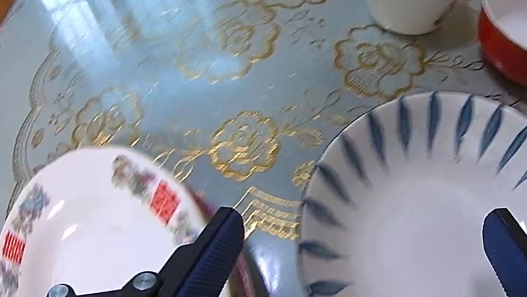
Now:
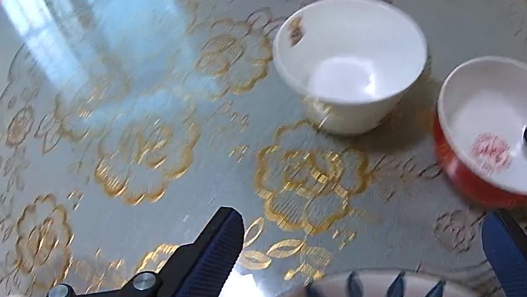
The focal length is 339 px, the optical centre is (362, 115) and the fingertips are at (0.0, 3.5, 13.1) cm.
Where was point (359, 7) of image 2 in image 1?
out of view
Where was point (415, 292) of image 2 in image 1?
[481, 115]
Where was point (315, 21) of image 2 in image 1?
out of view
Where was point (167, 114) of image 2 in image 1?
[248, 19]
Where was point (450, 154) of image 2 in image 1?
[498, 42]
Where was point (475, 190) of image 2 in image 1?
[517, 69]
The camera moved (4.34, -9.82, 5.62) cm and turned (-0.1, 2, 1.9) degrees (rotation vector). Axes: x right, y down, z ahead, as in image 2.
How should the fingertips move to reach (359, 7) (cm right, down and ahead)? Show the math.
In image 1: out of view, so can't triangulate
Estimated depth ≈ 27.7 cm
Right of the camera ≈ -0.3 cm
Down from the camera ≈ -9.1 cm
Offset = (right, down, depth) − fingertips = (-0.3, -9.1, 27.7) − (0.0, 3.5, 13.1) = (-0.3, -12.6, 14.6) cm
Between the fingers? no
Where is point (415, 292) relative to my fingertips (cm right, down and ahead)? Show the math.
In image 1: (481, 115)
Lens distortion: too large to triangulate
Estimated depth ≈ 16.8 cm
Right of the camera ≈ 3.0 cm
Down from the camera ≈ 9.8 cm
Offset = (right, down, depth) − fingertips = (3.0, 9.8, 16.8) − (0.0, 3.5, 13.1) = (3.0, 6.3, 3.7) cm
Between the fingers? no
